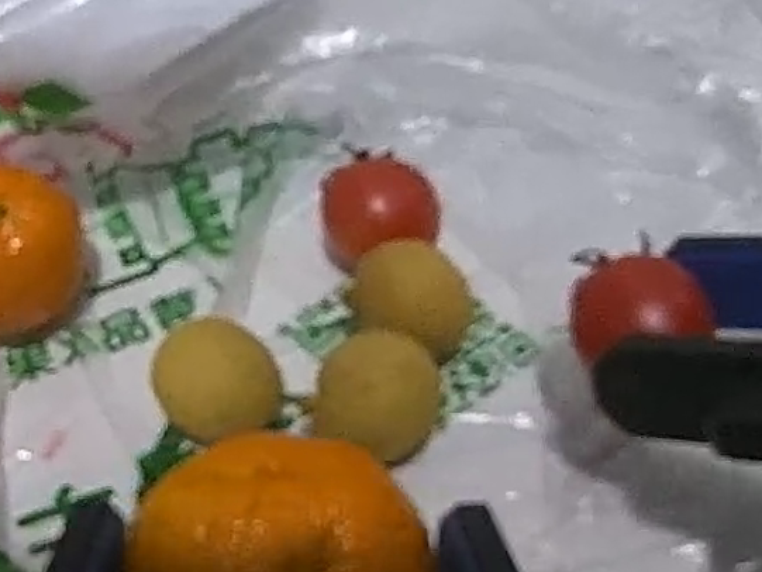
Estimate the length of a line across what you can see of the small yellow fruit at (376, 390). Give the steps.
Actual size ≈ 2.4 cm
Edges: (320, 368), (439, 416)
Apparent size = √((439 − 320)² + (416 − 368)²) = 128 px
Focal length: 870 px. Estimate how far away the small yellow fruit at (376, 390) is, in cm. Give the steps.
Depth = focal length × actual size ÷ apparent size = 870 × 2.4 ÷ 128 = 16.3 cm
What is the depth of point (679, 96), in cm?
20.8
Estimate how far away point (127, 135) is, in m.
0.21
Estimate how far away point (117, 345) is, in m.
0.20
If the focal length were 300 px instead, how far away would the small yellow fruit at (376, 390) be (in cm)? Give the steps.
Depth = focal length × actual size ÷ apparent size = 300 × 2.4 ÷ 128 = 5.6 cm
